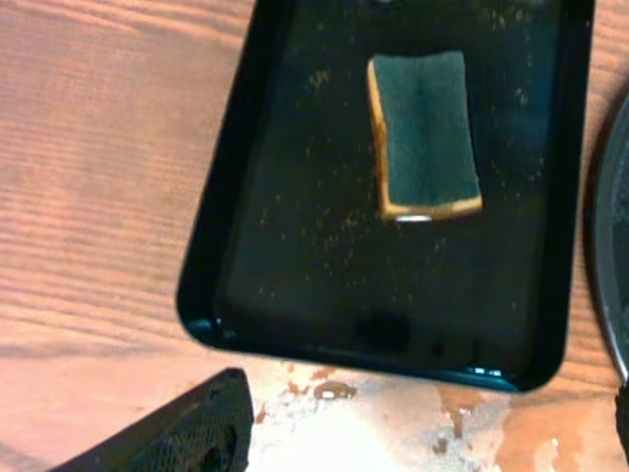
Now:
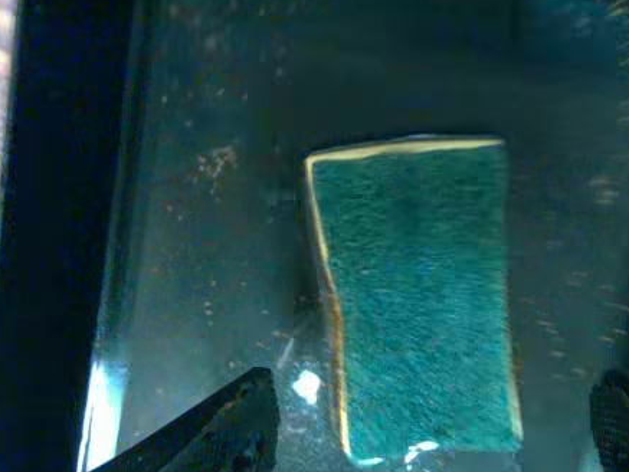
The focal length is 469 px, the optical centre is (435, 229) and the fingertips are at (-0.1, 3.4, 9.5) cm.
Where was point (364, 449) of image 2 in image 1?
[397, 197]
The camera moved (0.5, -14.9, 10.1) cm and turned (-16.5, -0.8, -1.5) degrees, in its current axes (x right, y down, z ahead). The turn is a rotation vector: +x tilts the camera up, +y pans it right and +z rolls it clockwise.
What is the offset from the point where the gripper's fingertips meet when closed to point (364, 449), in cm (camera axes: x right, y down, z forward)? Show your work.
Match in image 1: (397, 197)
Lens distortion: small
With the camera's turn undone = (397, 197) rotated by (16.5, 0.8, 1.5) degrees = (404, 54)
Shift in y = 54 - 449 = -395 px
Pixels from centre = 54 - 229 = -175 px
Depth = (focal length * move down - pixels from centre * move ahead) / shift = (469 * (-14.9) - (-175) * 10.1) / (-395) = (-6988.1 - (-1767.5)) / (-395) = -5220.6 / (-395) = 13.2 cm
Right of the camera = (x - centre x) * depth / focal length = (364 - 435) * 13.2 / 469 = -2.0 cm
Down from the camera = (y - centre y) * depth / focal length = (449 - 229) * 13.2 / 469 = 6.2 cm
Offset = (right, down, depth) - fingertips = (-2.0, 6.2, 13.2) - (-0.1, 3.4, 9.5) = (-1.9, 2.8, 3.7) cm
Between the fingers? no
